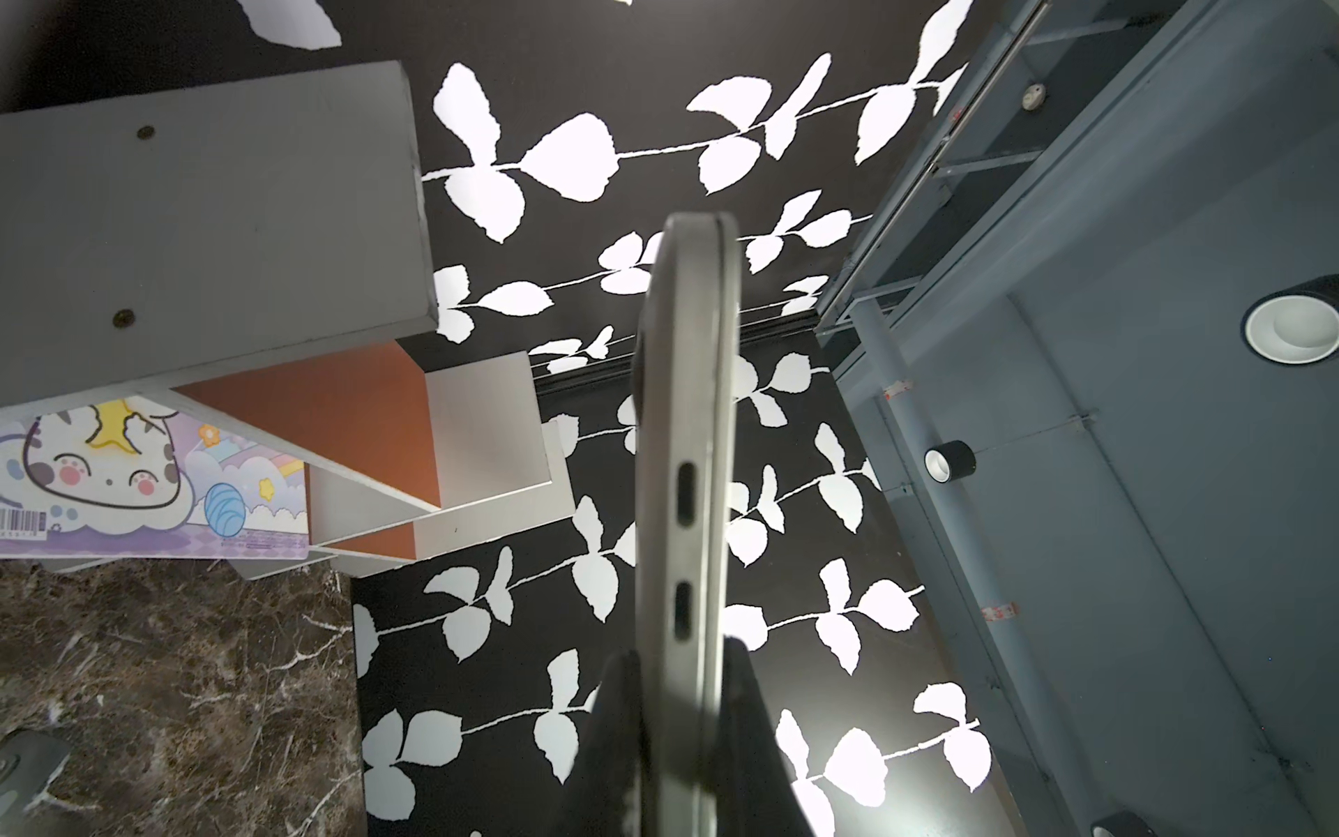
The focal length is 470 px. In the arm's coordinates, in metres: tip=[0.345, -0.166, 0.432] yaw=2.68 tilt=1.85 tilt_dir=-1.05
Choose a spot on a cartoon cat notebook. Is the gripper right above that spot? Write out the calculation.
Cartoon cat notebook: pixel (123, 480)
Going straight down, the gripper lands: left of the image
Error right in the image ≈ -0.209 m (measured parallel to the ground, though from here the point appears right of the landing spot)
Error up in the image ≈ 0.161 m
Image right, in the arm's axes = (cos(yaw), sin(yaw)) = (cos(2.68), sin(2.68)) = (-0.895, 0.445)
Image up, in the arm's axes = (-sin(yaw), cos(yaw)) = (-0.445, -0.895)
Move = error right * image right + error up * image up = -0.209 * (-0.895, 0.445) + 0.161 * (-0.445, -0.895) = (0.115, -0.237) m
Target = tip + move = (0.345, -0.166) + (0.115, -0.237) = (0.460, -0.403) m
Length of the move = sqrt(0.115^2 + (-0.237)^2) = 0.263 m
Lined up (within 0.02 m)? 0.263 >= 0.02, so no
